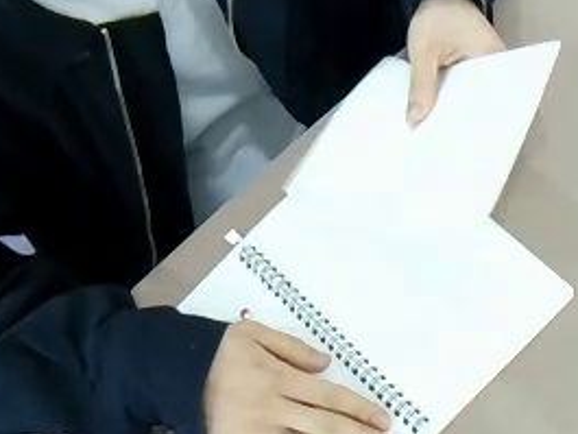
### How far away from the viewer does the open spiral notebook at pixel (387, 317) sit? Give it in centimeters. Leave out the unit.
54

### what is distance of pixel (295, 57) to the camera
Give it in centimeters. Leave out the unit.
64

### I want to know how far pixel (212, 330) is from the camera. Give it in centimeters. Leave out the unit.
52

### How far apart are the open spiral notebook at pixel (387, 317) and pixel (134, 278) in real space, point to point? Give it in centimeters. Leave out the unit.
28

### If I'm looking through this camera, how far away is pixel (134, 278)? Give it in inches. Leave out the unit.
29

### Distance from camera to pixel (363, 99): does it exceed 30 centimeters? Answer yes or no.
Yes.

